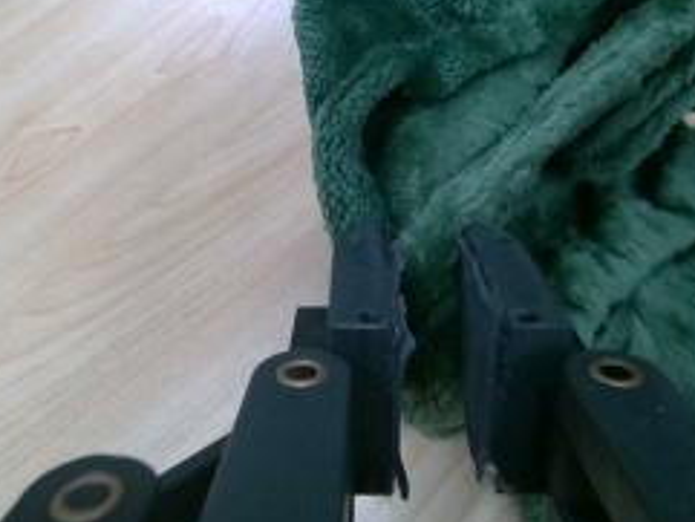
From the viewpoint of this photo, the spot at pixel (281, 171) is 22.3 centimetres away.
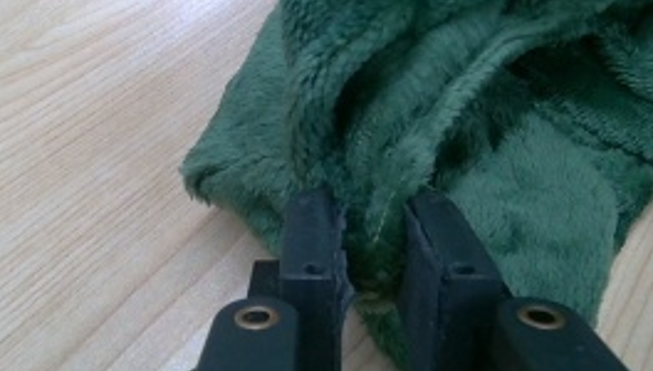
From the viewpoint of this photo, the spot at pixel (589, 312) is 9.7 centimetres away.
